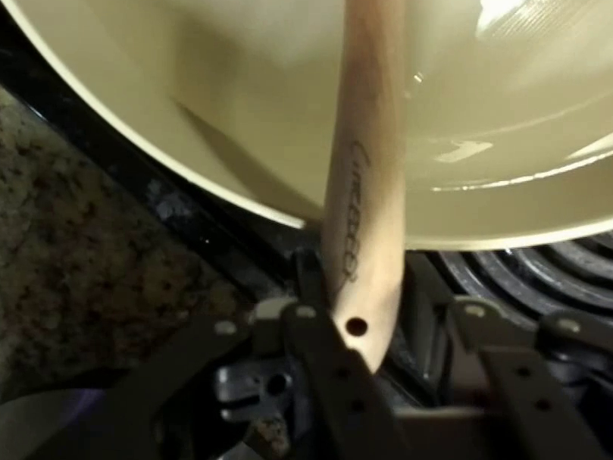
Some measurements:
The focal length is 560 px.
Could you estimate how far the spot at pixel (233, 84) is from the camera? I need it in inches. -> Roughly 8 in
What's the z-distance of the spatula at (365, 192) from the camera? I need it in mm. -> Roughly 148 mm
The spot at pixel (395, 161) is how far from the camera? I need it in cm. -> Roughly 15 cm
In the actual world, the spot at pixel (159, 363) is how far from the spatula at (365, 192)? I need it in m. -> Roughly 0.07 m
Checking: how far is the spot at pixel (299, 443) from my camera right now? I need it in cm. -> Roughly 9 cm
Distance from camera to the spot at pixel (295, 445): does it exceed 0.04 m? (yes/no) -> Yes
